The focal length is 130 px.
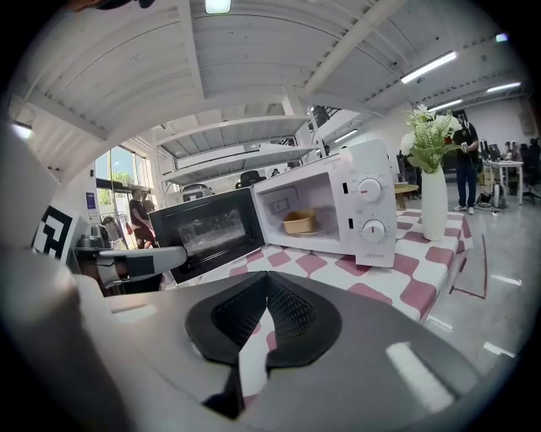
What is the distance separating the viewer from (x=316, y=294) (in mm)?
62

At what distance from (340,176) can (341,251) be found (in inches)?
7.07

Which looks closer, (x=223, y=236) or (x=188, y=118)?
(x=223, y=236)

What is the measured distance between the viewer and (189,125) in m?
3.227

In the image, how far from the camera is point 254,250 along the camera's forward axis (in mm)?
468

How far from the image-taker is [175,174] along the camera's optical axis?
1110 mm

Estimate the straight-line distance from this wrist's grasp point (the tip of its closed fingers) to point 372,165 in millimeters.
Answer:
227

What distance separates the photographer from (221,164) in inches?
49.57

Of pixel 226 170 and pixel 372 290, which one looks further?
pixel 226 170

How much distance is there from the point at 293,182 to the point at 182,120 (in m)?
4.587

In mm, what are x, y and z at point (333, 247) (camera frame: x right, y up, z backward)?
(164, -93, -301)

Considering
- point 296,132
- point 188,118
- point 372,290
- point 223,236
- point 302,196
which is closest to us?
point 372,290

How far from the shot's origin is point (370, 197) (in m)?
0.176

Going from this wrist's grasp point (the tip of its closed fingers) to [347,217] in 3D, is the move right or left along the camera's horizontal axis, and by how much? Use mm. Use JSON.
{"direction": "right", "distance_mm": 178}

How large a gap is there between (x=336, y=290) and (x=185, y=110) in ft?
8.542

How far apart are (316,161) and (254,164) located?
59.96 inches

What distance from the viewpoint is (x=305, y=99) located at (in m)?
2.031

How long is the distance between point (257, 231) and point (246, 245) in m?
0.068

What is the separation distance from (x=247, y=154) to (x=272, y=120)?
562 millimetres

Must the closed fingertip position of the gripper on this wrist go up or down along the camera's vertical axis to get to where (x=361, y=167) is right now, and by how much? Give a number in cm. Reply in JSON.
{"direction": "up", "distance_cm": 12.9}

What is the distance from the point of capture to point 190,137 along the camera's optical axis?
1185 mm

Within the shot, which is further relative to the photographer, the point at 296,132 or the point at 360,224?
the point at 296,132

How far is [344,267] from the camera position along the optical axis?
26.1 centimetres

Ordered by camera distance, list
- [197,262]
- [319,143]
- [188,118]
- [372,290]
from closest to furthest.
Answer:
[372,290] < [197,262] < [319,143] < [188,118]

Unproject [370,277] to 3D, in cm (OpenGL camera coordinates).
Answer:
(20.2, -13.2, -19.9)

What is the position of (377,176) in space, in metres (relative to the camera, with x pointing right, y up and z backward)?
(0.176, 0.057, -0.168)

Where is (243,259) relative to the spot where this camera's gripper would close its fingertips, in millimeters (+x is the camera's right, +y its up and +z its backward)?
(-88, -125, -344)
